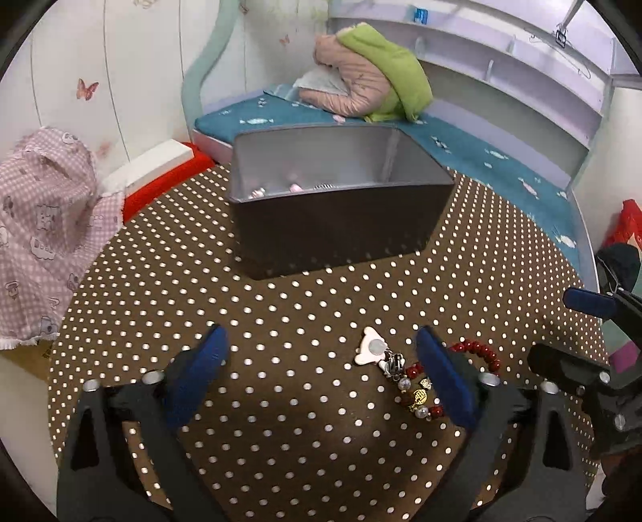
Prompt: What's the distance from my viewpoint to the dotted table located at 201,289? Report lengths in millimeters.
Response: approx. 158 millimeters

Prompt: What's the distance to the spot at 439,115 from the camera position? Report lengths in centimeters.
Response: approx. 127.6 centimeters

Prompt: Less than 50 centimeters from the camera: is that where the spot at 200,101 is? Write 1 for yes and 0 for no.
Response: 0

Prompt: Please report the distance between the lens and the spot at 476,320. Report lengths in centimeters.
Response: approx. 15.1 centimeters

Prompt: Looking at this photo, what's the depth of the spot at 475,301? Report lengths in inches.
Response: approx. 6.4 inches

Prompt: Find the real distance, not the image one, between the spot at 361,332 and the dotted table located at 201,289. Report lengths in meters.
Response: approx. 0.113 meters

